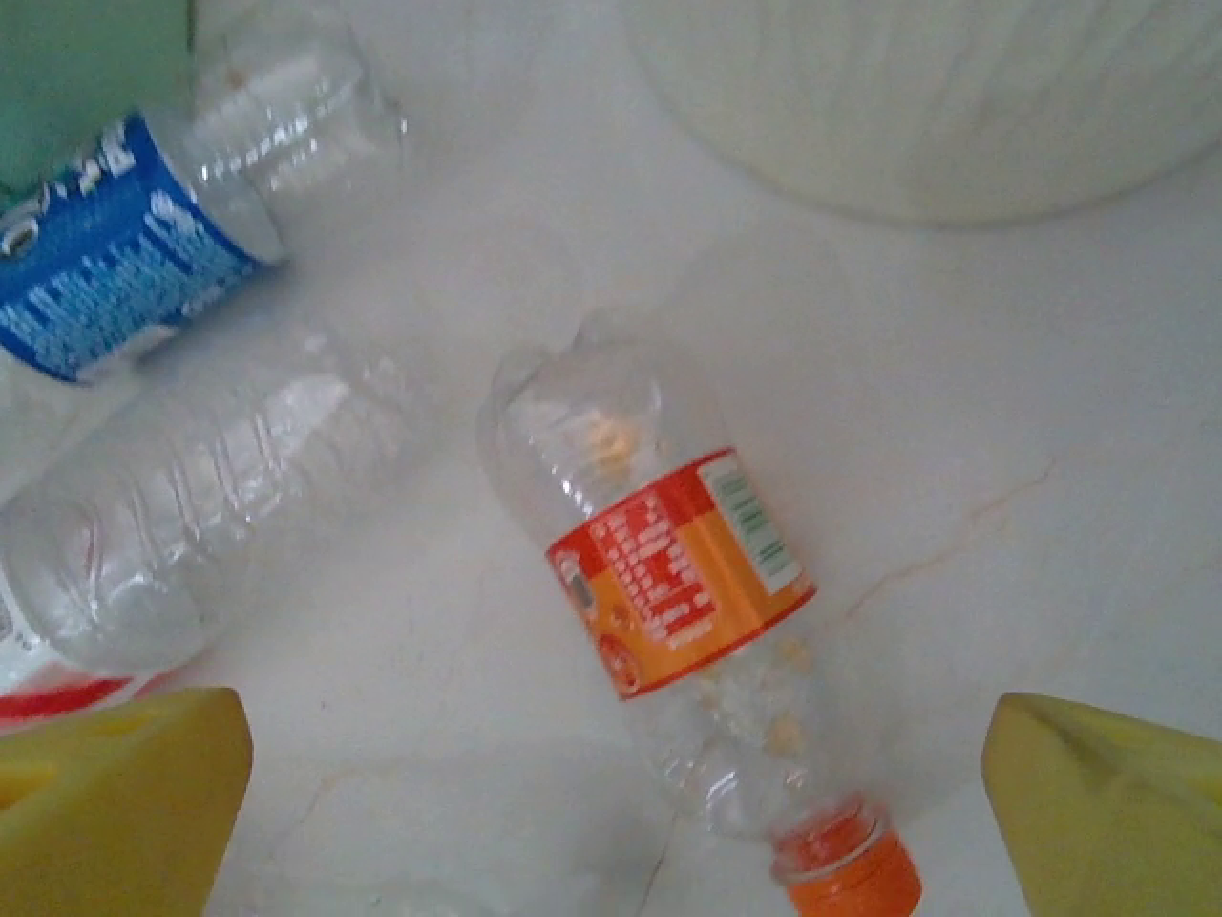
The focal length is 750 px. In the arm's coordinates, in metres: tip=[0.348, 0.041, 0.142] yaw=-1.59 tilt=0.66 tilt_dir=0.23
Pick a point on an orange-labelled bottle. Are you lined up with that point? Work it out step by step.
Orange-labelled bottle: at (678, 575)
Going straight down, the gripper lands at: (678, 666)
Gap right in the picture ~ 0.001 m
Gap up in the picture ~ 0.019 m
Picture right, in the arm's axes = (cos(yaw), sin(yaw)) = (cos(-1.59), sin(-1.59)) = (-0.019, -1.000)
Picture up, in the arm's axes = (-sin(yaw), cos(yaw)) = (1.000, -0.019)
Move = gap right * picture right + gap up * picture up = 0.001 * (-0.019, -1.000) + 0.019 * (1.000, -0.019) = (0.019, -0.001) m
Target = tip + move = (0.348, 0.041) + (0.019, -0.001) = (0.367, 0.040) m
Distance to move = sqrt(0.019**2 + (-0.001)**2) = 0.019 m
Lined up (within 0.02 m)? 0.019 < 0.02, so yes
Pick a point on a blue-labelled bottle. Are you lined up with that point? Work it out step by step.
Blue-labelled bottle: at (115, 268)
Going straight down, the gripper lands at: (678, 666)
Gap right in the picture ~ -0.166 m
Gap up in the picture ~ 0.109 m
Picture right, in the arm's axes = (cos(yaw), sin(yaw)) = (cos(-1.59), sin(-1.59)) = (-0.019, -1.000)
Picture up, in the arm's axes = (-sin(yaw), cos(yaw)) = (1.000, -0.019)
Move = gap right * picture right + gap up * picture up = -0.166 * (-0.019, -1.000) + 0.109 * (1.000, -0.019) = (0.112, 0.164) m
Target = tip + move = (0.348, 0.041) + (0.112, 0.164) = (0.460, 0.205) m
Distance to move = sqrt(0.112**2 + 0.164**2) = 0.199 m
Lined up (within 0.02 m)? 0.199 >= 0.02, so no
